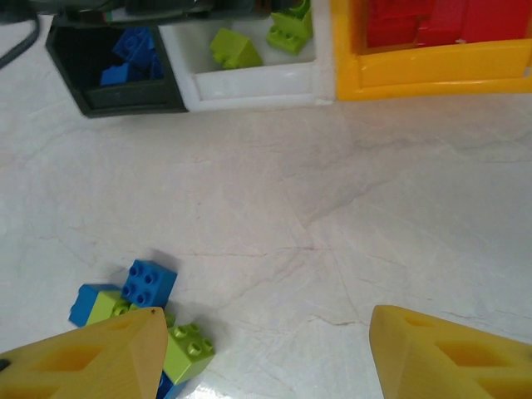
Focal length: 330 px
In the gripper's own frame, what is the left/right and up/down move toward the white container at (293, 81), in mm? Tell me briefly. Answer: The gripper should go 19 mm right and 47 mm up.
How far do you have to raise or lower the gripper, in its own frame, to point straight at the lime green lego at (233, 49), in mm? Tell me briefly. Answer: Shift 66 mm up.
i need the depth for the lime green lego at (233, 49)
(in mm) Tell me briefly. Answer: Around 256 mm.
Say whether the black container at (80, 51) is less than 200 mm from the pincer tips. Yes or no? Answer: No.
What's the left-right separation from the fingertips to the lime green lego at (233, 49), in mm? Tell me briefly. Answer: Should be 25 mm left.
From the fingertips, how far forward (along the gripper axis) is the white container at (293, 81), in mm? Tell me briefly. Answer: I'd say 168 mm.
